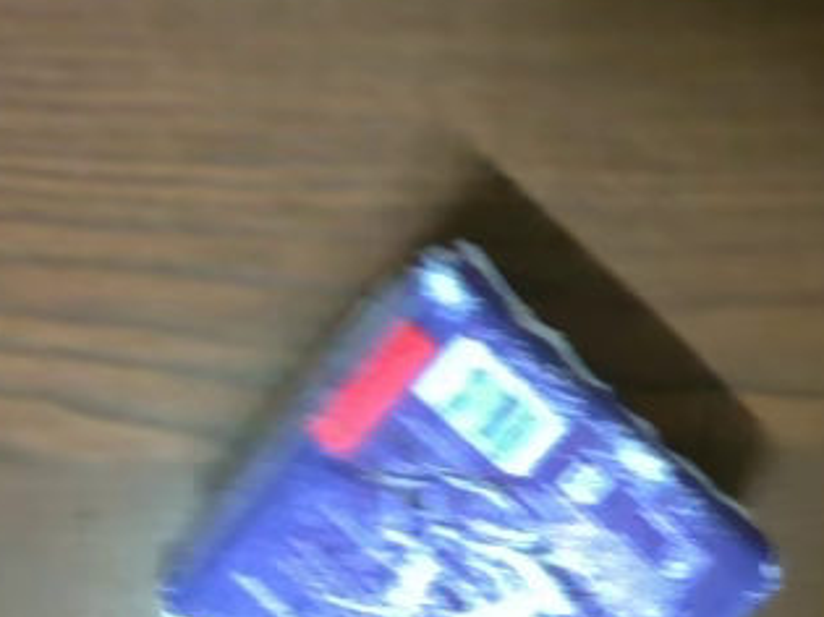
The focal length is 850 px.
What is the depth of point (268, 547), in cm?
21.4
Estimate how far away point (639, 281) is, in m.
0.266
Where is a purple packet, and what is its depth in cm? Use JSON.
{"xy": [466, 566], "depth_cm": 21.6}
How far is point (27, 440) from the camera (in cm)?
26.3
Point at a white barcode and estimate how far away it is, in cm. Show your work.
Location: (466, 388)
Edges: (437, 359), (543, 453)
Span in pixels = sqrt((543 - 437)**2 + (453 - 359)**2) = 142 px
Physical span ~ 3.5 cm
Depth = focal length * physical span / span in pixels = 850 * 3.5 / 142 = 21.0 cm
